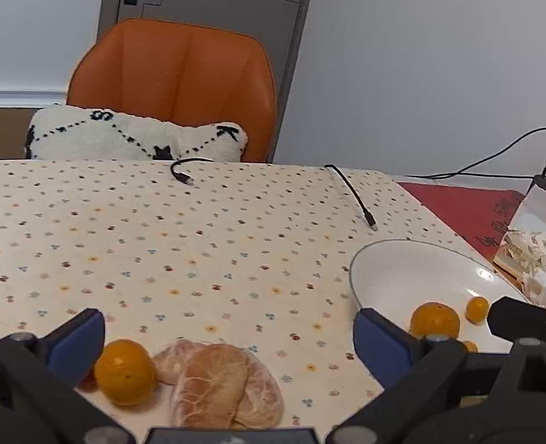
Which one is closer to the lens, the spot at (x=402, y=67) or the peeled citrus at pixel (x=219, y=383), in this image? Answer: peeled citrus at pixel (x=219, y=383)
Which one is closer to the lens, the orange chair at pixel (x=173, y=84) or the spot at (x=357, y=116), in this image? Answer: orange chair at pixel (x=173, y=84)
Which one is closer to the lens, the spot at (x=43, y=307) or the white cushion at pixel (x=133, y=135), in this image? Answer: spot at (x=43, y=307)
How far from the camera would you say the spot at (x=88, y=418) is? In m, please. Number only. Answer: 0.063
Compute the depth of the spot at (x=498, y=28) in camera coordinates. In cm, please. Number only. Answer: 95.0
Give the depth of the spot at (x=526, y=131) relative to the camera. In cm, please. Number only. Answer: 92.0
